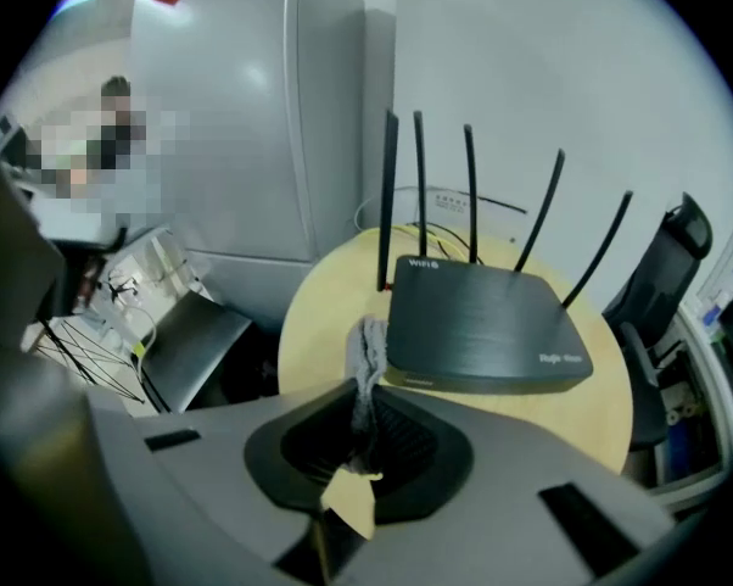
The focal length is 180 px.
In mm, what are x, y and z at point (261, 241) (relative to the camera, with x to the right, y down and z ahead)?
(-239, -115, 375)

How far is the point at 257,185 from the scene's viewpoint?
0.286 meters

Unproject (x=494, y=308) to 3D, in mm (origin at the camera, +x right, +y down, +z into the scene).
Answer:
(152, 20, 192)

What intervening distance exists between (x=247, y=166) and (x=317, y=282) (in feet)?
0.840

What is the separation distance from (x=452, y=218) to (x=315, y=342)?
19.40 inches

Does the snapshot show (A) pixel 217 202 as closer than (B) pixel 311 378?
No

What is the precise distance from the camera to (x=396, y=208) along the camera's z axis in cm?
55.1

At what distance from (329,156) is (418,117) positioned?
296 mm

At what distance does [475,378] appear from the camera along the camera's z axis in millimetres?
140

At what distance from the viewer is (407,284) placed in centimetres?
22.3

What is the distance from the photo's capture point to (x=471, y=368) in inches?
5.66

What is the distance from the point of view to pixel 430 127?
1.189ft

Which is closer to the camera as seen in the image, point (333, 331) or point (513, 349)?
point (513, 349)

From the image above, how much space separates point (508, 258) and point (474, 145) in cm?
30.1

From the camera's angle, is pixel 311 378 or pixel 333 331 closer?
pixel 311 378

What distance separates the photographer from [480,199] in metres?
0.417

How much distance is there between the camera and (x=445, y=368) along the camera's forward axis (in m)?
0.146
